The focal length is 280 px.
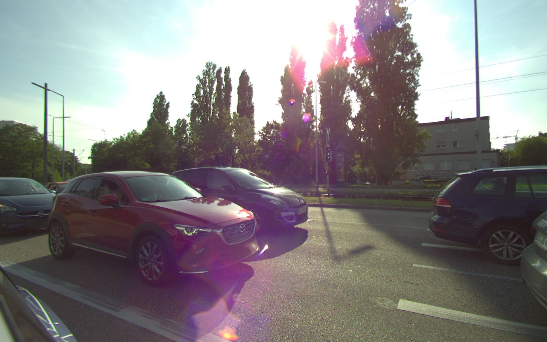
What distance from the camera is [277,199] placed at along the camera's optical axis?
21.8 ft

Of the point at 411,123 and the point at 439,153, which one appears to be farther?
the point at 439,153

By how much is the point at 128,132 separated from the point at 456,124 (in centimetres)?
7634

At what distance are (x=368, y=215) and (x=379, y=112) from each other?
29951mm

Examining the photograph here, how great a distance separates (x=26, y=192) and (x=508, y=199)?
12.0 m

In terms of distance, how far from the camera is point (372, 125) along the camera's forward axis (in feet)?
122

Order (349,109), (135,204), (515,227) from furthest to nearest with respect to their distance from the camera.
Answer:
(349,109)
(135,204)
(515,227)

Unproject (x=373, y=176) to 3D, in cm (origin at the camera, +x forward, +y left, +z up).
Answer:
(4321, -1592, -98)

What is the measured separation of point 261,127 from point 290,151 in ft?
43.2

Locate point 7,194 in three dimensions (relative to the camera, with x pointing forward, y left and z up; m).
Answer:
(7.36, 6.77, -0.62)

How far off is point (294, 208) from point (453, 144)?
199 feet

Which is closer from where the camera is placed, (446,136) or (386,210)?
(386,210)

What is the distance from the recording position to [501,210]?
426 centimetres

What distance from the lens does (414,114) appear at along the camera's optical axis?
37374 mm

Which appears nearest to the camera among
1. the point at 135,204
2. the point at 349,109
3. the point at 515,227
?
the point at 515,227

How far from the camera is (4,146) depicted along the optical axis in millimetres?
57957

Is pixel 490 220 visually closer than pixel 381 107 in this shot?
Yes

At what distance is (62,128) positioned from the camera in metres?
25.3

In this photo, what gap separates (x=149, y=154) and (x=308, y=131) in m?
29.4

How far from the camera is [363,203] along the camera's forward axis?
439 inches

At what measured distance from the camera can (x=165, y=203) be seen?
5.66 m

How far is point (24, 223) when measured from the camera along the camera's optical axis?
684 cm

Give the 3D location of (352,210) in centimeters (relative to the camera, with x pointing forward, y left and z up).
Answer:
(1009, -295, -140)
